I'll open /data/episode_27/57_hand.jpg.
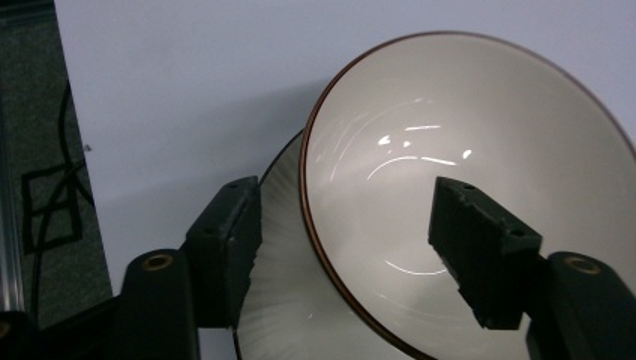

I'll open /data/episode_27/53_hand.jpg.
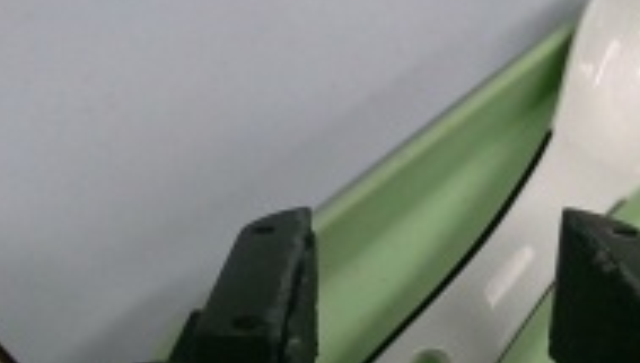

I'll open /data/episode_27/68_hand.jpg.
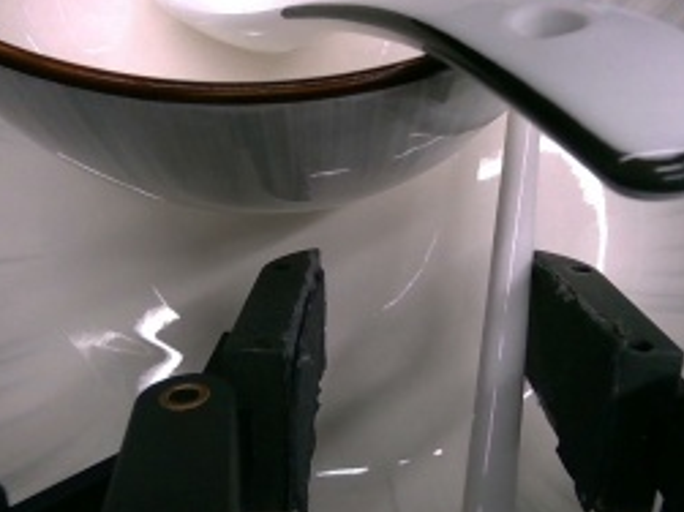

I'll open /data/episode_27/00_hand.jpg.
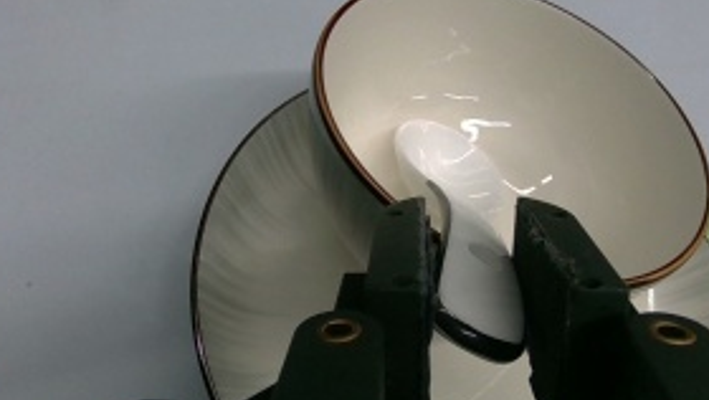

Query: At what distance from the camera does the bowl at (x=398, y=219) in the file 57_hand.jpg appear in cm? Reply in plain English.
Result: Its depth is about 16.8cm.
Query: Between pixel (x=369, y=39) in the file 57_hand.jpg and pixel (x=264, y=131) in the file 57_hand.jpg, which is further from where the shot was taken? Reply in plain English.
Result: It's pixel (x=369, y=39) in the file 57_hand.jpg.
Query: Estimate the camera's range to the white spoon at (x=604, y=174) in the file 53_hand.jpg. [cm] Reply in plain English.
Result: That's 14.7cm.
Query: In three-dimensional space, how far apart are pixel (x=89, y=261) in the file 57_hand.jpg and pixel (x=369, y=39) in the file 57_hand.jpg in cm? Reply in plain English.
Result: approx 81.8cm
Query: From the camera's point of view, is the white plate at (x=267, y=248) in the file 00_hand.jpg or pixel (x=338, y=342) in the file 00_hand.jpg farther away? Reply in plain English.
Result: Farther: the white plate at (x=267, y=248) in the file 00_hand.jpg
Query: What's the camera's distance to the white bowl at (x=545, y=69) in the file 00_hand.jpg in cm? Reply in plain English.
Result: The white bowl at (x=545, y=69) in the file 00_hand.jpg sits about 18.4cm away.
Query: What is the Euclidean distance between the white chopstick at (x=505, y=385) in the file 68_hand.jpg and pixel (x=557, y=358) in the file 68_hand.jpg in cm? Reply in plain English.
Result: Roughly 0.8cm.
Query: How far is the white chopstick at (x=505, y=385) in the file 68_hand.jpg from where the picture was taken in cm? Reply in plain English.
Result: 8.2cm, roughly.
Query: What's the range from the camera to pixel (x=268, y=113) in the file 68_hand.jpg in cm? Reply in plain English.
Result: That's 6.5cm.
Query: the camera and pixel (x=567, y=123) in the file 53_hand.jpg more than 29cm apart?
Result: no
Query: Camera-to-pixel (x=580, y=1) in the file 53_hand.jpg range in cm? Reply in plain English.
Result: That's 17.9cm.
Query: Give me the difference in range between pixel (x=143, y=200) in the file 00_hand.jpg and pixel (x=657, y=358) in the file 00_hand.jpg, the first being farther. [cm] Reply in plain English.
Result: Roughly 13.1cm farther from the camera.
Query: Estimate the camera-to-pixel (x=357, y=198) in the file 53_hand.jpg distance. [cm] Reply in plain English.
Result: About 13.4cm.
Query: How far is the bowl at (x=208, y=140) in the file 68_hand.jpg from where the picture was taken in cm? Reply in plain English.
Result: Maybe 7.0cm.
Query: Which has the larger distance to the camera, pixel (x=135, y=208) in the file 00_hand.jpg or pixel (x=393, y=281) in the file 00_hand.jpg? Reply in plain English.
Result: It's pixel (x=135, y=208) in the file 00_hand.jpg.
